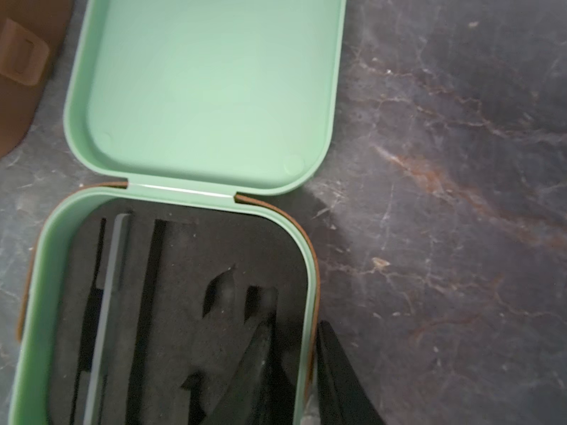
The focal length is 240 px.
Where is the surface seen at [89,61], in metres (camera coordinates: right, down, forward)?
(-0.088, -0.065, 0.112)

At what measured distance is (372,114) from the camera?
103 millimetres

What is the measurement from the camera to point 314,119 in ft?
0.330

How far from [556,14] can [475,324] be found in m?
0.130

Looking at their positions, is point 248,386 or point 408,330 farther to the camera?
point 408,330

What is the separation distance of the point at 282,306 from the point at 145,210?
0.217 ft

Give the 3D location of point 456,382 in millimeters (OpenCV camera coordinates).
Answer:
(70, 64, 95)

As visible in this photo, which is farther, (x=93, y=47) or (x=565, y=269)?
(x=93, y=47)

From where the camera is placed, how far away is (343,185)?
0.103 m

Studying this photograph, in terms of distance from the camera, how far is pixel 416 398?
9.6 centimetres

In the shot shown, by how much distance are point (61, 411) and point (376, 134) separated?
16.9cm

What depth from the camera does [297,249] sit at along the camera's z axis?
0.299 ft

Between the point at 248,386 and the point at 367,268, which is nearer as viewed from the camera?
the point at 248,386

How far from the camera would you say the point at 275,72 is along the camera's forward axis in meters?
0.103

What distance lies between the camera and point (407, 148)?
101 millimetres

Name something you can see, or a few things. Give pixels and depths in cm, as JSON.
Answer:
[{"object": "insert", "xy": [181, 294], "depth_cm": 9.9}]

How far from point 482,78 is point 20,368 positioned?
21.9cm

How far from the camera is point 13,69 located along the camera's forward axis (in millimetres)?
113
